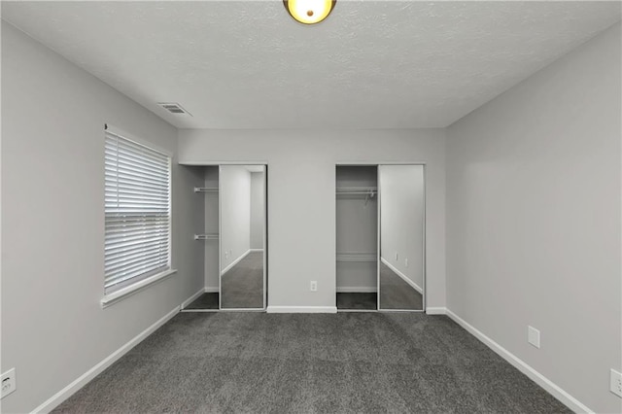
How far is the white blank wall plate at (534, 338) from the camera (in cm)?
207.0
